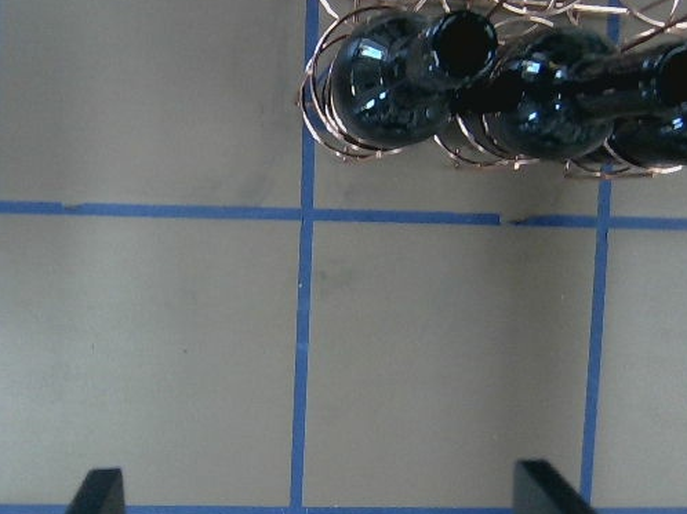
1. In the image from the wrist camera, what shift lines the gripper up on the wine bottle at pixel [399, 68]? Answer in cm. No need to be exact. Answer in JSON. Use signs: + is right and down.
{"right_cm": 5, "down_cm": -13}
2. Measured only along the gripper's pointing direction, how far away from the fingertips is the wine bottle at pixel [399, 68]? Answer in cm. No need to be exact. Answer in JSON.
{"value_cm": 17}
